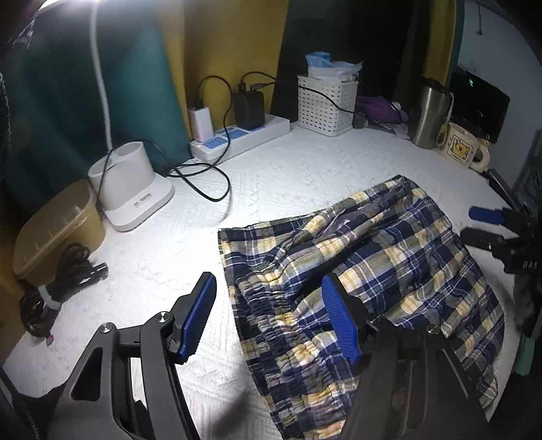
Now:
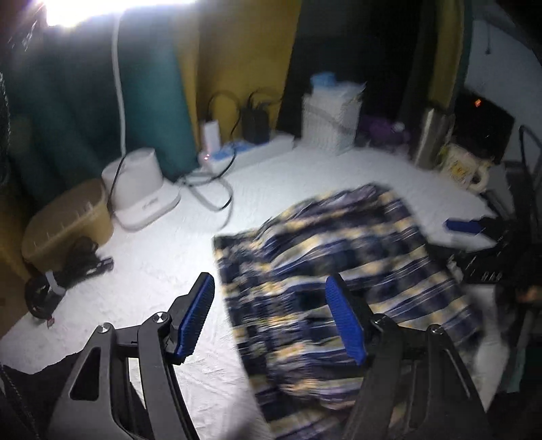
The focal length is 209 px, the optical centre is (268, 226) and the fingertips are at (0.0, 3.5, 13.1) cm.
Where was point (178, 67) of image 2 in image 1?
[164, 51]
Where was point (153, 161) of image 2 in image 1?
[142, 155]
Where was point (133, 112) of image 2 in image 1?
[117, 104]
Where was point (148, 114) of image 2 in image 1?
[133, 105]
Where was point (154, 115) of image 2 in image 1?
[141, 105]
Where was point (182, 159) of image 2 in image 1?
[173, 149]
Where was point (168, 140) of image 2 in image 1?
[157, 130]
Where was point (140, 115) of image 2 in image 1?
[125, 106]
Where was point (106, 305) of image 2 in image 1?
[104, 315]
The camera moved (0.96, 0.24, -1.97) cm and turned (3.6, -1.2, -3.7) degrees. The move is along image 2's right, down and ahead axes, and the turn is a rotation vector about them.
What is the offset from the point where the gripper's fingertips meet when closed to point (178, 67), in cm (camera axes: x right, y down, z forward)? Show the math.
In image 1: (164, 51)
Lens distortion: too large to triangulate
Depth ≈ 18.1 cm
Right of the camera ≈ -10.9 cm
Down from the camera ≈ -19.3 cm
From the fingertips = (right, down, depth) - fingertips = (-10.9, -19.3, 18.1) - (0.0, 3.5, 13.1) = (-10.9, -22.8, 5.0) cm
Between the fingers? no
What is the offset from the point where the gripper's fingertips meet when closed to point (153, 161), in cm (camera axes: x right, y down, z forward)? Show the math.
In image 1: (142, 155)
Lens distortion: too large to triangulate
Depth ≈ 26.0 cm
Right of the camera ≈ -16.8 cm
Down from the camera ≈ -9.4 cm
From the fingertips = (right, down, depth) - fingertips = (-16.8, -9.4, 26.0) - (0.0, 3.5, 13.1) = (-16.8, -12.9, 12.9) cm
Between the fingers? no
